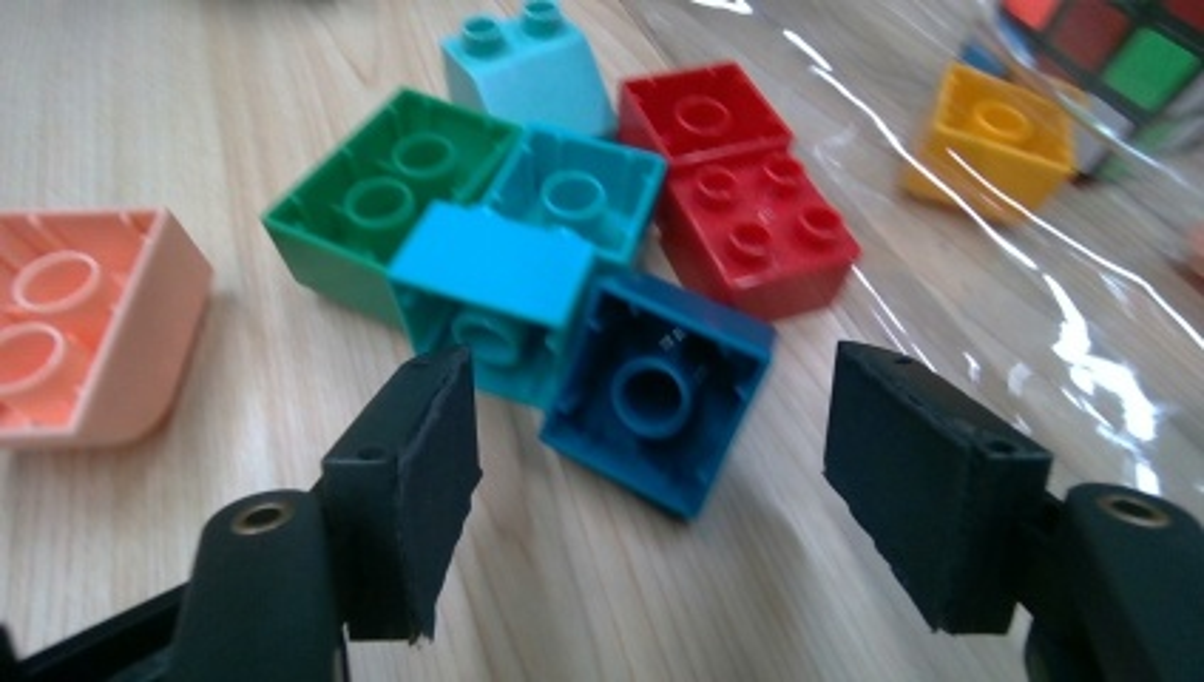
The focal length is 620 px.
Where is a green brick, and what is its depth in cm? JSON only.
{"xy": [373, 194], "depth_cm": 12.6}
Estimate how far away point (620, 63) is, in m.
0.190
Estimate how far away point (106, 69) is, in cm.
17.7
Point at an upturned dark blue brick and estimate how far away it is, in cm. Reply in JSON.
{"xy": [657, 385], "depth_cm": 11.0}
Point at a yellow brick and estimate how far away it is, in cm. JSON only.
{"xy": [995, 140], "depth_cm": 14.8}
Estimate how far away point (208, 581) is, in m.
0.052
